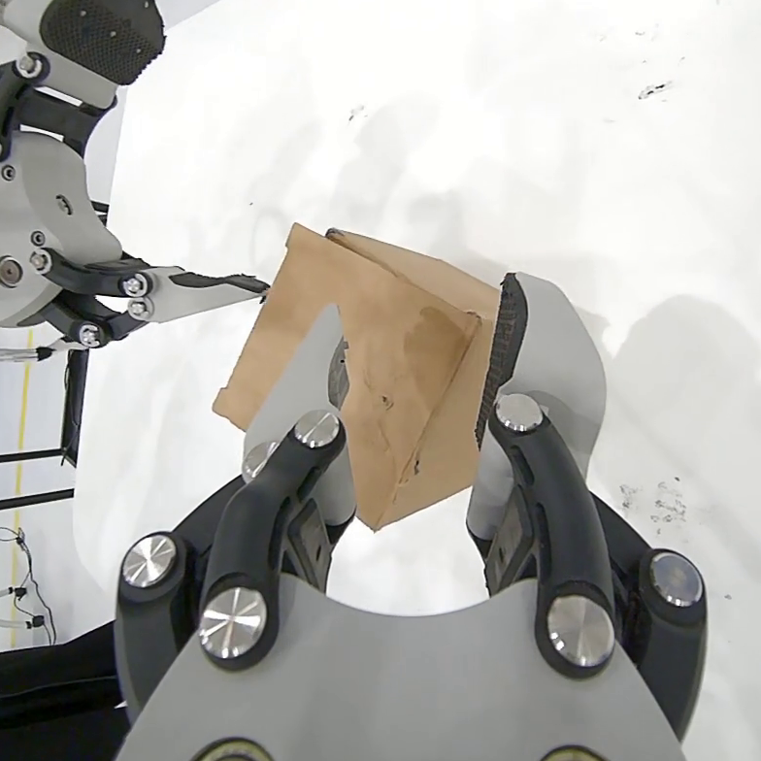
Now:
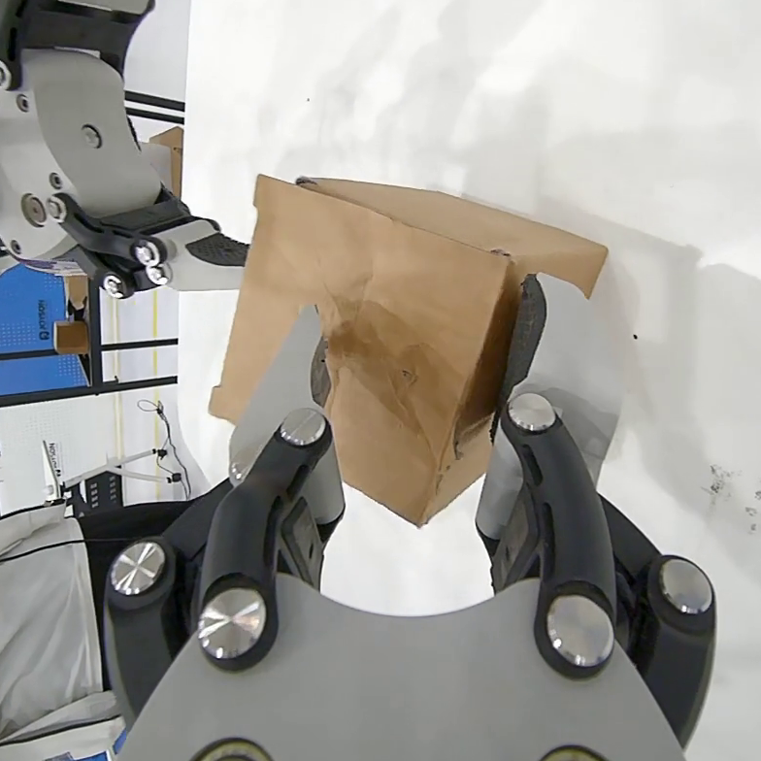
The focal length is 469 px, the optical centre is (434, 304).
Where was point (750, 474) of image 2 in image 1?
[650, 487]
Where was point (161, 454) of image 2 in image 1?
[20, 594]
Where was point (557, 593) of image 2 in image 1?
on the gripper
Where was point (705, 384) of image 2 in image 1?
[608, 421]
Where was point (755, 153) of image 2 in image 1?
[622, 249]
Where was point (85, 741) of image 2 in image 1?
out of view
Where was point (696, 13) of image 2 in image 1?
[574, 154]
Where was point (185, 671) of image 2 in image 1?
on the gripper
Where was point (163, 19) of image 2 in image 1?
hidden
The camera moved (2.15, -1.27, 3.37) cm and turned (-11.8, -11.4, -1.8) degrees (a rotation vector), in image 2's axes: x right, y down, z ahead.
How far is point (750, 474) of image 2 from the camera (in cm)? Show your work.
Same point in image 1: (650, 487)
Lens distortion: too large to triangulate
Depth ≈ 13.6 cm
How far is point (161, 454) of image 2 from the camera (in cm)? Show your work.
Same point in image 1: (20, 594)
Lens distortion: too large to triangulate
Depth ≈ 249.8 cm
